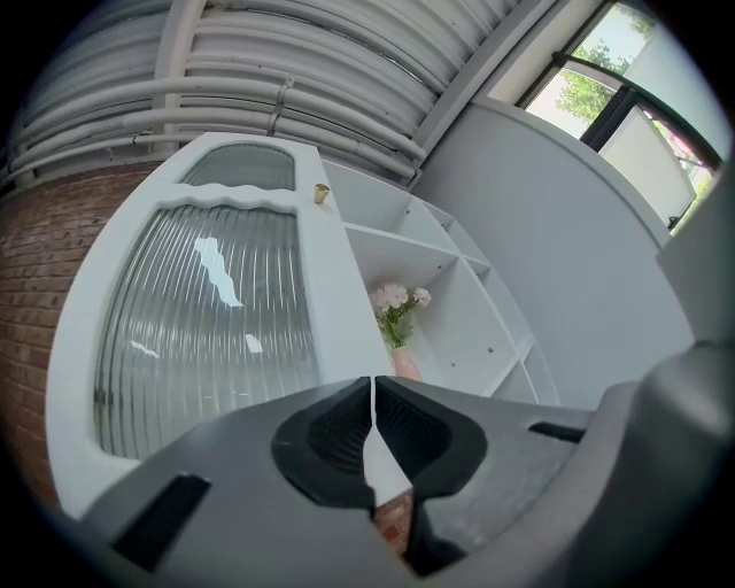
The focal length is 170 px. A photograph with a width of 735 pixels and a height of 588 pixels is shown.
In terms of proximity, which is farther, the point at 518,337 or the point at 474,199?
the point at 474,199

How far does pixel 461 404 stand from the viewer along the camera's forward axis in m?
0.062

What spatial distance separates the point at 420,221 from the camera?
0.594 metres

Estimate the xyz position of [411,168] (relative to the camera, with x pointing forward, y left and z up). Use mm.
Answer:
(1129, -323, 936)

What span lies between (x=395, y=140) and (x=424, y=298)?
111.7 centimetres

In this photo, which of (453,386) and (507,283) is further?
(507,283)

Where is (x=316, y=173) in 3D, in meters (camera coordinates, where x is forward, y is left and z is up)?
(0.262, 0.092, 0.206)

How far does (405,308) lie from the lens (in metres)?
0.384

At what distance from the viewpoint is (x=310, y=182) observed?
24.1 cm

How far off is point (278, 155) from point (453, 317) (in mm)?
611

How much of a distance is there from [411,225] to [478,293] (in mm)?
355

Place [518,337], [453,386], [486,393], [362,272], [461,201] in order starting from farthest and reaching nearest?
[461,201]
[518,337]
[453,386]
[362,272]
[486,393]

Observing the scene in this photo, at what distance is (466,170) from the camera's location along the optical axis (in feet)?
3.193

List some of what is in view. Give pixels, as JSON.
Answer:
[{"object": "door", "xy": [208, 334]}]

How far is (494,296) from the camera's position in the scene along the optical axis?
61.9 cm

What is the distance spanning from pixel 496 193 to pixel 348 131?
982 millimetres

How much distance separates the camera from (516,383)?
0.337 metres

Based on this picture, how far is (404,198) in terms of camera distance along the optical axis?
613 mm
